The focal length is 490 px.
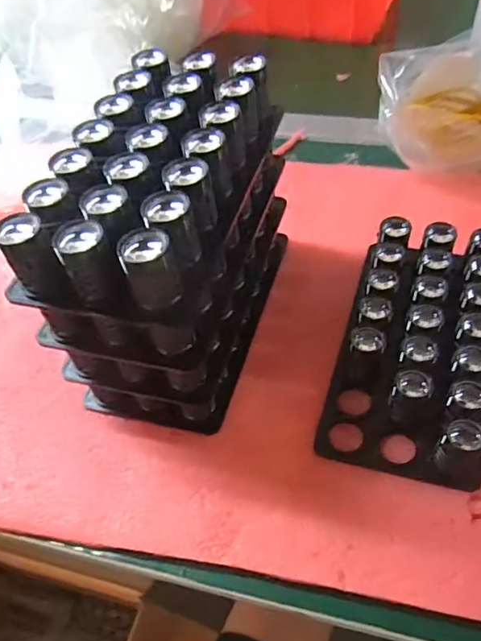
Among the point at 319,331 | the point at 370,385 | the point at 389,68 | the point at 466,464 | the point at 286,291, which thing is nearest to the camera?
the point at 466,464

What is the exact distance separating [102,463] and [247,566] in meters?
0.115

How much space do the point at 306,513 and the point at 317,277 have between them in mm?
196

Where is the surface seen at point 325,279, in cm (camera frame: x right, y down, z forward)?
(6.7, -2.9, 39.6)

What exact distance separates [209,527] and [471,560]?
0.148 meters

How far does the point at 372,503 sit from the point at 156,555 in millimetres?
129

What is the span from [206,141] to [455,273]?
18.5 cm

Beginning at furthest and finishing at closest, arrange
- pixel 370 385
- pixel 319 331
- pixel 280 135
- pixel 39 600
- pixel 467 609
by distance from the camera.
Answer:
pixel 39 600 → pixel 280 135 → pixel 319 331 → pixel 370 385 → pixel 467 609

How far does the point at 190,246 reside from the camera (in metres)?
0.251

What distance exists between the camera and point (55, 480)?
30.2 centimetres

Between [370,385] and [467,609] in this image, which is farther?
[370,385]

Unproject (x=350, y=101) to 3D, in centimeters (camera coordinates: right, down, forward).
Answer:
(12.1, -23.1, 58.7)

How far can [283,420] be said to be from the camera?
1.017 feet

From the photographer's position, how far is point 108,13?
0.552 m

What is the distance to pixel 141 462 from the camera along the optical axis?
0.992ft

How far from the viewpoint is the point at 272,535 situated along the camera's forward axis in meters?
0.261

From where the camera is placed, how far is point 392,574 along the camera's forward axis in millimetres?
240

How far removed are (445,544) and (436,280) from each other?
17.1 centimetres

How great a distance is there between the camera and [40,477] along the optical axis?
0.304 meters

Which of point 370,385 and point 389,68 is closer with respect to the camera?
point 370,385

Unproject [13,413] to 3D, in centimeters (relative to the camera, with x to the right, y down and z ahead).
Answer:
(-15.7, 6.7, 33.8)

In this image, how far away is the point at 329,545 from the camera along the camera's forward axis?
0.253 m

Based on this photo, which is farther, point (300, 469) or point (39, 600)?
point (39, 600)
